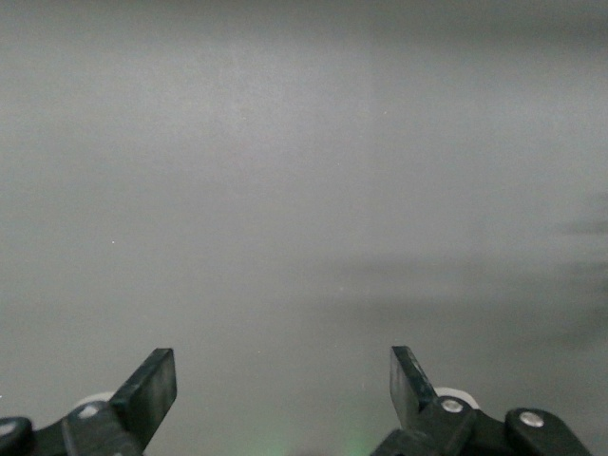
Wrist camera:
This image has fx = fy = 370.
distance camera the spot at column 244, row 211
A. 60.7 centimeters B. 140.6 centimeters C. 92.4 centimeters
A
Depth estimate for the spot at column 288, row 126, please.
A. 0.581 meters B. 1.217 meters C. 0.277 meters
A
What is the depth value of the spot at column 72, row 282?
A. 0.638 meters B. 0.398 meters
A
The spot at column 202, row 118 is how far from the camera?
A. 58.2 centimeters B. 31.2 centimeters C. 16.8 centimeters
A
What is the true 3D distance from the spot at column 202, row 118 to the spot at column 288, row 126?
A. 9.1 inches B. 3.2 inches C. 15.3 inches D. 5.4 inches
D
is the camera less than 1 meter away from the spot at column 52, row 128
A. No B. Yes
B
